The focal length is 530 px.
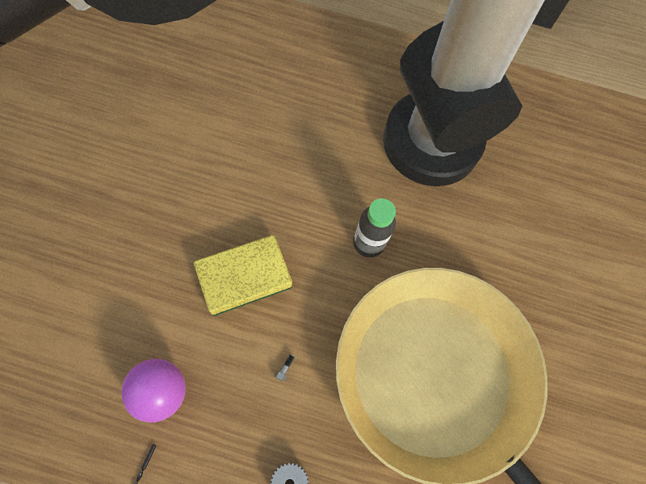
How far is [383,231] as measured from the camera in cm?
60.4

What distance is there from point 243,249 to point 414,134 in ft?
0.88

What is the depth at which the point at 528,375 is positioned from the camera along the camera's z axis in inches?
24.09

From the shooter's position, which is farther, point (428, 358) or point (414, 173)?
point (414, 173)

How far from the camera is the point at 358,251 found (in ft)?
2.21

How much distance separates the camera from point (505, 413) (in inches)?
24.25

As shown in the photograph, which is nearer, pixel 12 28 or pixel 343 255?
pixel 12 28

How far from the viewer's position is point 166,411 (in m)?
0.55

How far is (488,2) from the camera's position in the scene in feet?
1.49

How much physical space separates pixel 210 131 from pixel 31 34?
0.31 meters

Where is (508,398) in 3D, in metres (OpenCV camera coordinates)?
(0.219, 0.186, 0.624)

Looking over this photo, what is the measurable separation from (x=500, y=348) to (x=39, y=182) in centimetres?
62.3

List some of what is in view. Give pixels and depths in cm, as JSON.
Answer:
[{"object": "pan", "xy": [442, 378], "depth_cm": 62.7}, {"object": "bolt", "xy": [284, 369], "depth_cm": 61.4}, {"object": "sponge", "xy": [242, 275], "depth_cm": 63.4}, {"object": "bottle", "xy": [375, 228], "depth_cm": 60.2}]

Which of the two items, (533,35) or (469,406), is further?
(533,35)

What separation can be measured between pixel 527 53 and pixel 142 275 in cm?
150.8

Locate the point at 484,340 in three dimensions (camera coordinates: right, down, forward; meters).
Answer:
(0.199, 0.120, 0.647)

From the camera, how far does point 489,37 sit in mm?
489

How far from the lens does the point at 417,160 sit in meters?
0.69
